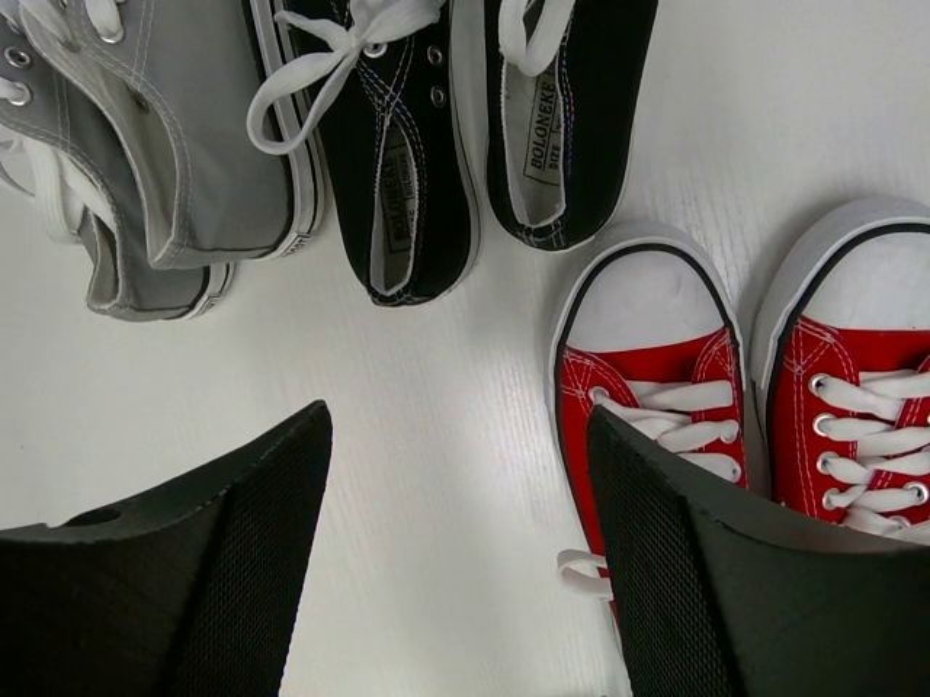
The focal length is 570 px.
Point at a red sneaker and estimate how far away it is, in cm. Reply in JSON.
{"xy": [647, 349], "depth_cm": 24.0}
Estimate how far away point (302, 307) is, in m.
0.307
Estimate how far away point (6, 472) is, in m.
0.361
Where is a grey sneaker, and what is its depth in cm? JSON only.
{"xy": [89, 202], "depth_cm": 25.4}
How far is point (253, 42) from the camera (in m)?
0.248
